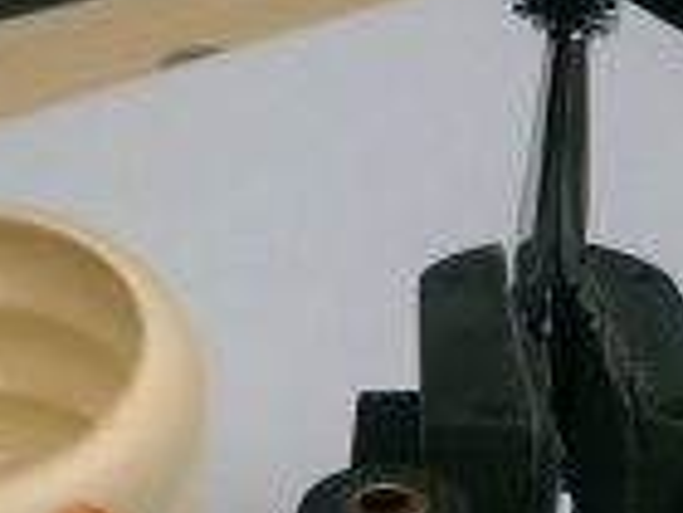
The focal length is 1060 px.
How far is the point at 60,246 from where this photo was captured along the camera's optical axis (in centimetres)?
25.2

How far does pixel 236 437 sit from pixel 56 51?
26.3cm

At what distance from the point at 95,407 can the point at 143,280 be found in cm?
5.5

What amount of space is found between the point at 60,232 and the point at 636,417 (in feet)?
0.628

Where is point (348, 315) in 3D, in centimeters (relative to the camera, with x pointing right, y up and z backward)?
(0.4, -2.1, -38.6)

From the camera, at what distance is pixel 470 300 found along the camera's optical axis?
0.347 ft

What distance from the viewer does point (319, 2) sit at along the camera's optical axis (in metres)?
0.602

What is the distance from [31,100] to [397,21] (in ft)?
0.615

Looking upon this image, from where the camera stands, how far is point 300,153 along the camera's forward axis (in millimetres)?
457

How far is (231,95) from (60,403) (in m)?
0.227

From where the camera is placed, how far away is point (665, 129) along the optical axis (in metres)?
0.518

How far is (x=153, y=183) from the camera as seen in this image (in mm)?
427

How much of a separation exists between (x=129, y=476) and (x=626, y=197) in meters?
0.320

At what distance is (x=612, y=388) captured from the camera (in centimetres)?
8.5

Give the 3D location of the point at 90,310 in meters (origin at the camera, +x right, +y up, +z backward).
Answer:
(-0.059, -0.013, -0.259)

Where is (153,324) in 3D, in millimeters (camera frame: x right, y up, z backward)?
(-39, -14, -229)

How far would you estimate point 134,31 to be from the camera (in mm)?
550

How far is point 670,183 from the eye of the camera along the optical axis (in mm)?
484
